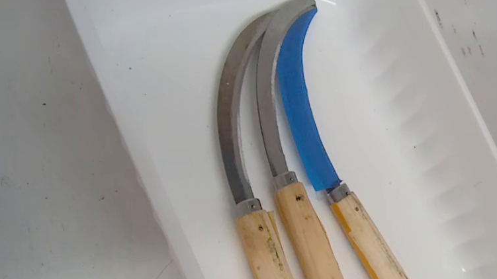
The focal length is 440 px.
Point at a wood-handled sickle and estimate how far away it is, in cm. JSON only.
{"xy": [263, 248], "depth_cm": 28.9}
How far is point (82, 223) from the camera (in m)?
0.257
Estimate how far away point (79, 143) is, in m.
0.268
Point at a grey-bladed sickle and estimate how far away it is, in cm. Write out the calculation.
Pixel: (245, 44)
Opposite edges: (231, 192), (246, 26)
Apparent span = sqrt((246 - 231)^2 + (192 - 26)^2) = 167 px
Real span ≈ 12.8 cm
Depth = focal length * real span / apparent span = 440 * 12.8 / 167 = 33.7 cm
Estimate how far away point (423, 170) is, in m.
0.390
